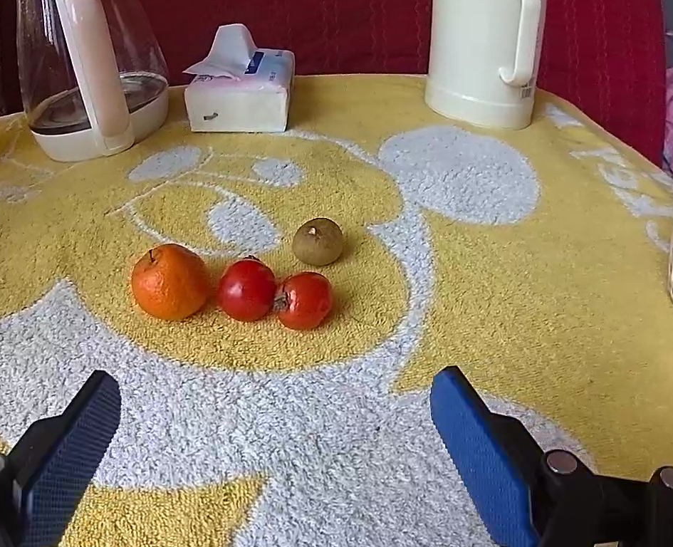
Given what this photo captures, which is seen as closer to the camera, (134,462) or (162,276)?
(134,462)

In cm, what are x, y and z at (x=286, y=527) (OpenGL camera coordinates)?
(-1.5, -9.0, -13.6)

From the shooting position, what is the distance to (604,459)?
0.499 ft

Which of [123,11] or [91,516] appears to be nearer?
[91,516]

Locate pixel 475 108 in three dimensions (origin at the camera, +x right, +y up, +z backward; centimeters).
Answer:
(14.4, 16.3, -40.5)

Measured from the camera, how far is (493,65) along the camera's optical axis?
373 millimetres

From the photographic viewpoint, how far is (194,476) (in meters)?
0.148

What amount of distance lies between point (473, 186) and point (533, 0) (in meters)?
0.186

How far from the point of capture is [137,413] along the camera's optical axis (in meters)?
0.166

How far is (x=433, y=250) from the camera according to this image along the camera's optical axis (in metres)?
0.256

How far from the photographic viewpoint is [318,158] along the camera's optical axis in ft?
1.073

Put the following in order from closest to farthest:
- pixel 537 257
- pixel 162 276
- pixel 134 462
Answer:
pixel 134 462, pixel 162 276, pixel 537 257

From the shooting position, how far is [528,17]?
310mm

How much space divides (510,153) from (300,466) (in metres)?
0.312

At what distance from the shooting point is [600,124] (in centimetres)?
93.6

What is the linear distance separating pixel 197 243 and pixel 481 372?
0.575ft

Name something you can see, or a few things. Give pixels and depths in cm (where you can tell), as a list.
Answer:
- tall cream flask (485, 11): 34.1 cm
- glass kettle (86, 62)
- tangerine (169, 280): 19.0 cm
- big yellow towel (458, 297): 22.7 cm
- brown kiwi (317, 241): 23.0 cm
- tissue pack (240, 97): 35.5 cm

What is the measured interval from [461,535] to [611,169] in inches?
14.41
